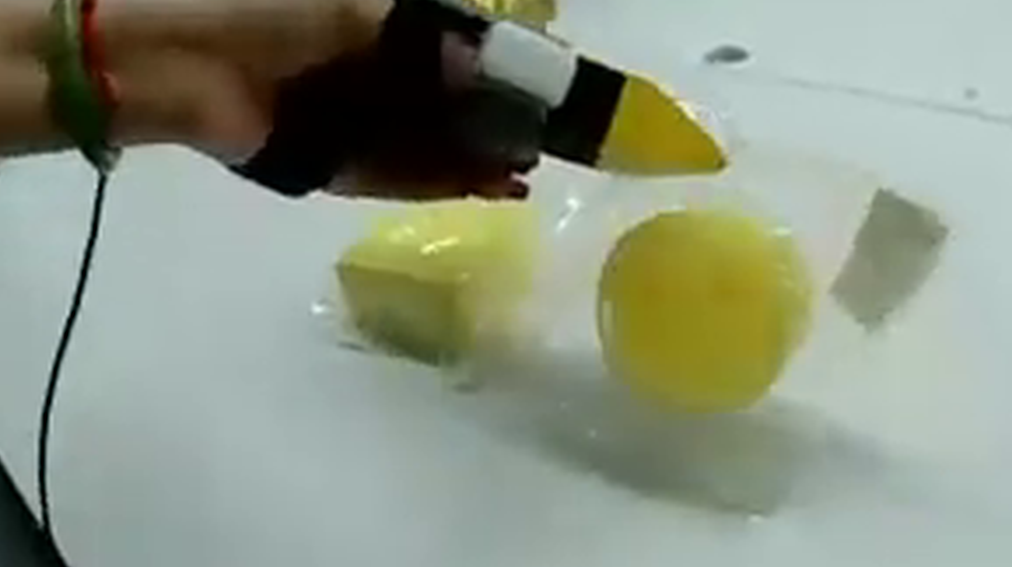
Does a 1 inch opening suffice to grasp the round yellow silicone ball across its width? Yes or no?
no
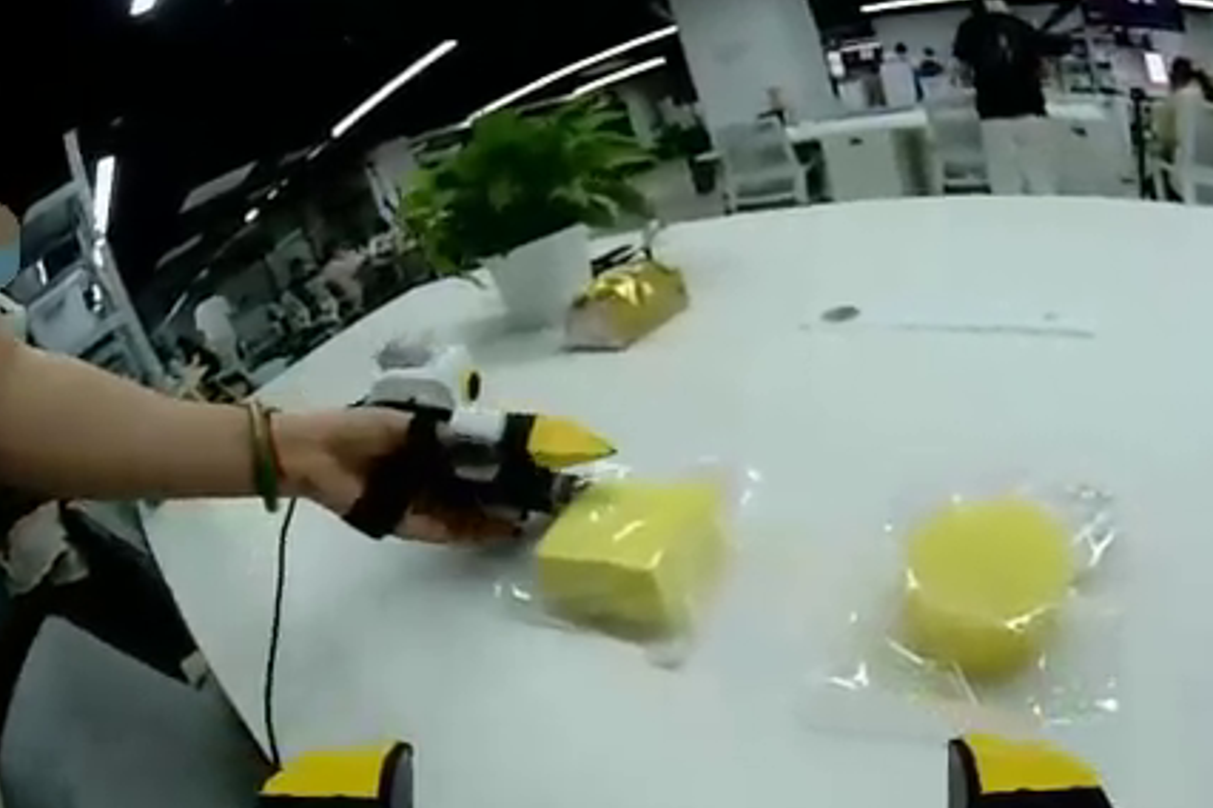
Does a 2 inches opening suffice to grasp the square yellow block at (x=627, y=559) across its width? Yes or no?
no
